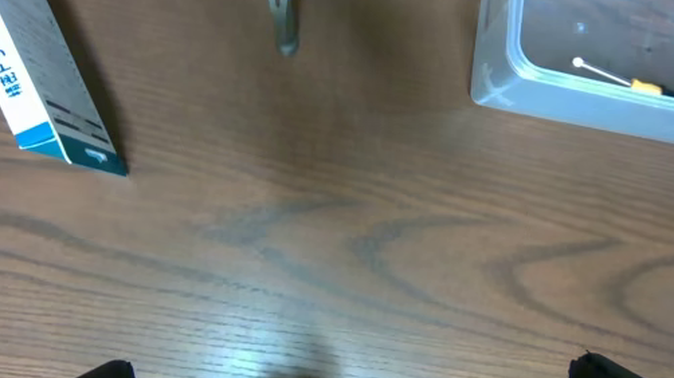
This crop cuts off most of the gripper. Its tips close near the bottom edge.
to point at the box at (0, 7) how must the gripper move in left right and up down
(a) right: 20.1 centimeters; up: 7.4 centimeters
(b) left: 20.1 centimeters; up: 7.4 centimeters
(c) left: 20.1 centimeters; down: 7.4 centimeters
(d) right: 20.1 centimeters; down: 7.4 centimeters
Answer:
b
how far do I still have to push forward to be even with the box at (0, 7)
(a) 30.7 centimeters
(b) 20.2 centimeters
Answer:
b
